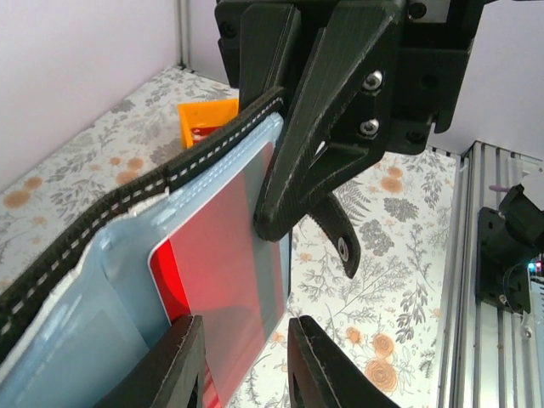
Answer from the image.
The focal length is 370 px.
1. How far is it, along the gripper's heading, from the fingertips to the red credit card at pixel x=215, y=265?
0.4 inches
